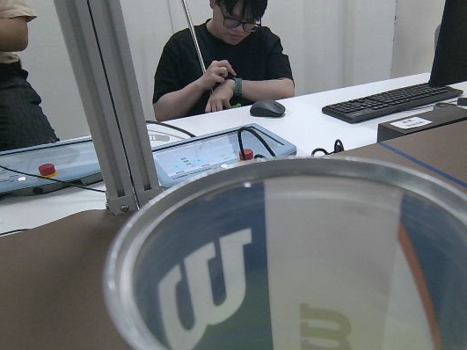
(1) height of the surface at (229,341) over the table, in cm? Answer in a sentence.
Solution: Its height is 12.8 cm.
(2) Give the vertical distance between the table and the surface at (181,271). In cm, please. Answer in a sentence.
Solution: Its height is 16.1 cm.
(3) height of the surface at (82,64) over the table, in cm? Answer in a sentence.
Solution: Its height is 18.6 cm.
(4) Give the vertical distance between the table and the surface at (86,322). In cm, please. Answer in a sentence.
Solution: Its height is 0.0 cm.
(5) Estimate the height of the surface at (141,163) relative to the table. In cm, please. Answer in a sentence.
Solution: It's 6.5 cm up.
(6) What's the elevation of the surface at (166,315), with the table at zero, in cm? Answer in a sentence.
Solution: It's 15.3 cm up.
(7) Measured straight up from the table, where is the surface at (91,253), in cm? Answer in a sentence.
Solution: Its height is 0.0 cm.
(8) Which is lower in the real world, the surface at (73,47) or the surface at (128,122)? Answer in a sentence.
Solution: It's the surface at (128,122).
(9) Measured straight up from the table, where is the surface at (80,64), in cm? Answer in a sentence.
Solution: It's 18.6 cm up.
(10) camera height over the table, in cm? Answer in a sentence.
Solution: It's 25.6 cm up.
